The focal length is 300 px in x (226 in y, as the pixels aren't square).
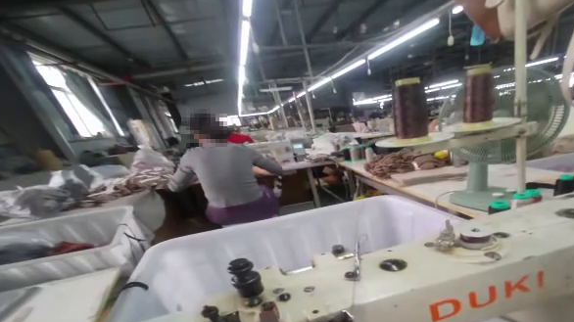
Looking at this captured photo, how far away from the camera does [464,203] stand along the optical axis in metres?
0.908

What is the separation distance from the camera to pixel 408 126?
48.3cm

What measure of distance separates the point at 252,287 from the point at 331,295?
0.056m

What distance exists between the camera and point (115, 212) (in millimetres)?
1723

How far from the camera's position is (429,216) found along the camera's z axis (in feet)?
3.361

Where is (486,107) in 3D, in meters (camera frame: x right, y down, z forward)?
(0.326, -0.121, 0.492)

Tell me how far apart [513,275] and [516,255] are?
0.020 meters

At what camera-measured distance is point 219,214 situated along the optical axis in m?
1.869

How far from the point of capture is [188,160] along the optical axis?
1.833m

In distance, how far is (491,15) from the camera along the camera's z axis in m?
0.558

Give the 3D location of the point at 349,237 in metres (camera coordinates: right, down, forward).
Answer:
(0.251, 0.417, 1.200)

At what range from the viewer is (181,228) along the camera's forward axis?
225.7 cm

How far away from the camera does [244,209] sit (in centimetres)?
184.6

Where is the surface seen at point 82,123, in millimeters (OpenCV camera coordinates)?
(-4957, -1049, 9377)
